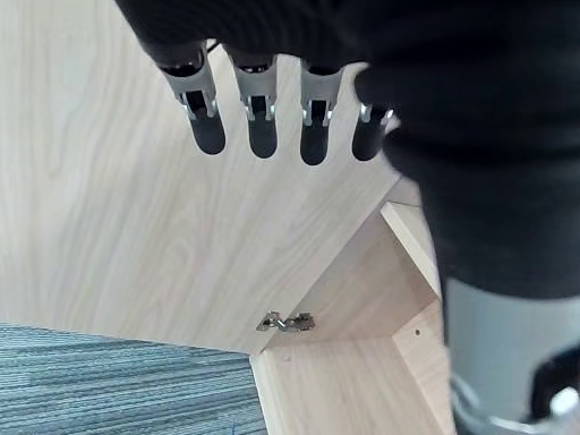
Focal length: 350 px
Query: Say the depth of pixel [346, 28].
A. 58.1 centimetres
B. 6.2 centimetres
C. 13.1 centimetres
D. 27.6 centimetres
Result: B.
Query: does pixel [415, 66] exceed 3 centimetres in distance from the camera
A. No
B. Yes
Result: B.
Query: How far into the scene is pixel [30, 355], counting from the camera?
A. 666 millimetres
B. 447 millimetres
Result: B.
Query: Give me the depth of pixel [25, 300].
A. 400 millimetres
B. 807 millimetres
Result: A.
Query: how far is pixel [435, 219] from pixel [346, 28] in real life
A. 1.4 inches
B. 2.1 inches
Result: A.
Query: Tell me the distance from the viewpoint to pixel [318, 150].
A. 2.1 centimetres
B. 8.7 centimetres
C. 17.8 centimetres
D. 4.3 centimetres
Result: C.
